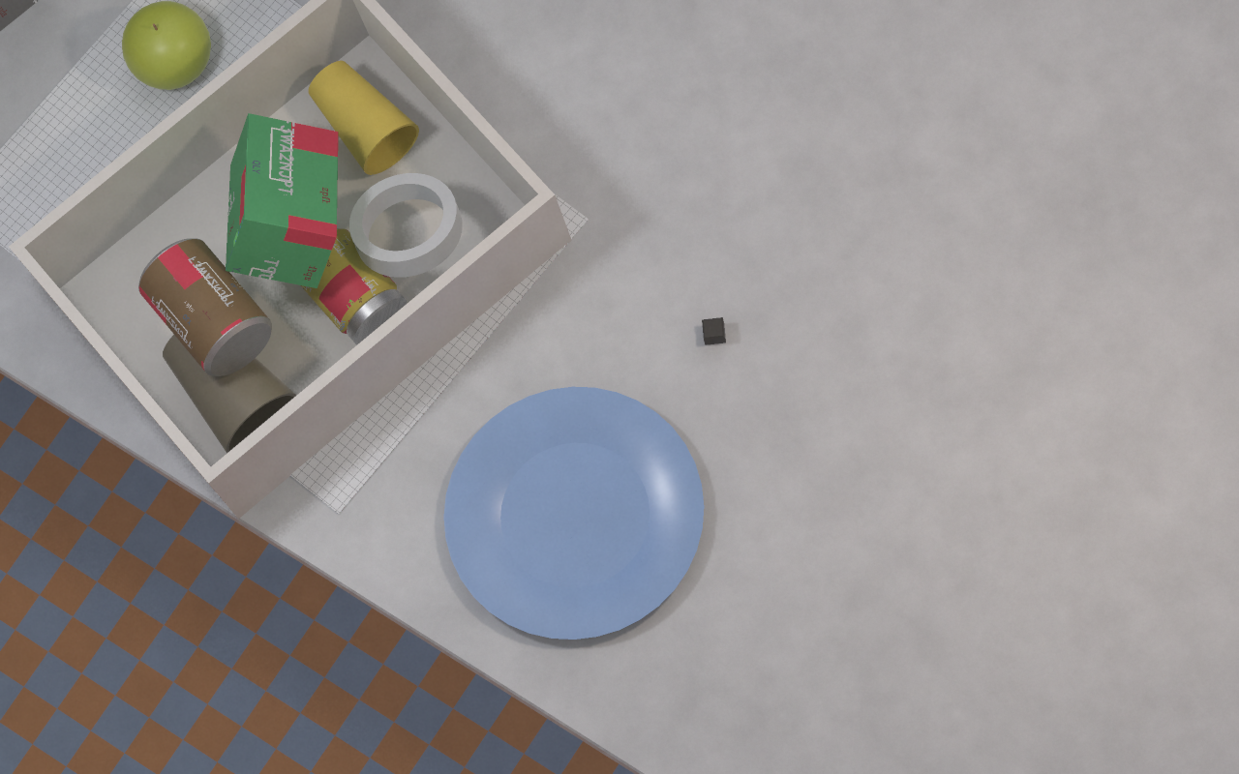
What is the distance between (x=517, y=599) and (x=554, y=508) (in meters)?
0.091

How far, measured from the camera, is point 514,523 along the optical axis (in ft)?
10.148

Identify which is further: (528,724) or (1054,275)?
(528,724)

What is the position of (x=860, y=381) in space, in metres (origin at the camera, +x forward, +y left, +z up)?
(3.101, -0.218, 0.005)

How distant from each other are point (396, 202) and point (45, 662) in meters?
0.956

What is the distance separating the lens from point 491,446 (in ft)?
10.200

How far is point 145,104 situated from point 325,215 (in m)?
0.305

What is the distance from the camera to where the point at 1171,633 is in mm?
2999

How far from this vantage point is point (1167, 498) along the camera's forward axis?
303.6 cm

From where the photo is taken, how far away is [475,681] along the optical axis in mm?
3790

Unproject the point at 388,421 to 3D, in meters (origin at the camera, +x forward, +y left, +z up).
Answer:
(3.138, 0.211, -0.031)

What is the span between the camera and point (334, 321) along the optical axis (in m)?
3.128

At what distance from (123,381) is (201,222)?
0.229 meters

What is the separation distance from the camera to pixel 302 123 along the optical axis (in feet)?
10.618

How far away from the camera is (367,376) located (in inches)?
121.31

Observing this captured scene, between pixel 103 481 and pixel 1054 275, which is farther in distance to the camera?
pixel 103 481
